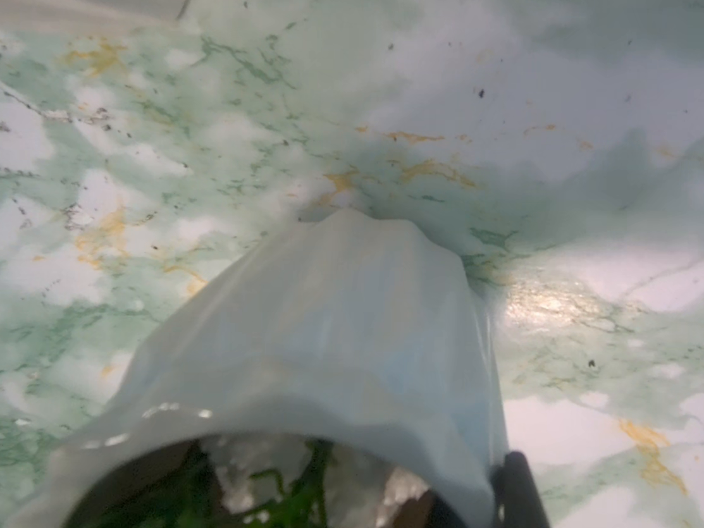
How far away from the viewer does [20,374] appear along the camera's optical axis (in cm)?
23.7

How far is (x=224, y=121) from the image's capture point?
161 millimetres

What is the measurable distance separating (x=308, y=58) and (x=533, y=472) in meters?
0.171

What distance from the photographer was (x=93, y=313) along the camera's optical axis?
210 millimetres

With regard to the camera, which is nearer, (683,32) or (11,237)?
(683,32)

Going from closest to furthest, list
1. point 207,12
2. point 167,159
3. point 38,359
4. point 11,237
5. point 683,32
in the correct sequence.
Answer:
point 683,32 → point 207,12 → point 167,159 → point 11,237 → point 38,359

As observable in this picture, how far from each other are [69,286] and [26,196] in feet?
0.114

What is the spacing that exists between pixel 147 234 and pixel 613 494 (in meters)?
0.209

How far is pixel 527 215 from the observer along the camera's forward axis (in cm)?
13.4

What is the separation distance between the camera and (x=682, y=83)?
104mm

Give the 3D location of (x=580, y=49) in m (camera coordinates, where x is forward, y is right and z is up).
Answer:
(0.112, 0.068, 0.061)

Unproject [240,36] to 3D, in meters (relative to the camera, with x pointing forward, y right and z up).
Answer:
(0.150, -0.034, 0.070)

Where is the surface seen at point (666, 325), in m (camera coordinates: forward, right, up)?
(0.129, 0.110, -0.021)

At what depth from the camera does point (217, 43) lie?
153 mm

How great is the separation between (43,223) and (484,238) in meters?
0.170

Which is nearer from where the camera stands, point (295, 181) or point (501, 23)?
point (501, 23)

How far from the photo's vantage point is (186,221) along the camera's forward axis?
17.9cm

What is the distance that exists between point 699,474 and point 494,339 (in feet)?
0.321

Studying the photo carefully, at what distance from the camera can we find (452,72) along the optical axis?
128mm

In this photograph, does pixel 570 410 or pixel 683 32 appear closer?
pixel 683 32

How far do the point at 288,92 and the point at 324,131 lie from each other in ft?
0.054

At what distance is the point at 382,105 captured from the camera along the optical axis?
140 millimetres

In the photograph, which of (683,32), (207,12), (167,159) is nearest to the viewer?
(683,32)
